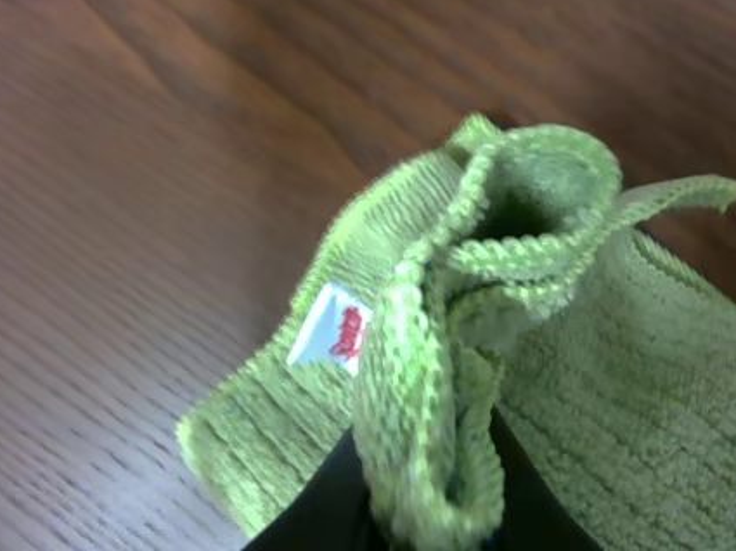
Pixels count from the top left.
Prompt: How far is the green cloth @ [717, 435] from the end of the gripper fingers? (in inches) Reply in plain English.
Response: It's 3.0 inches.

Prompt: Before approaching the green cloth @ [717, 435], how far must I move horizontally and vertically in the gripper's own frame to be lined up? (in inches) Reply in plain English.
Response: The gripper should go 2.7 inches right and 1.0 inches down.

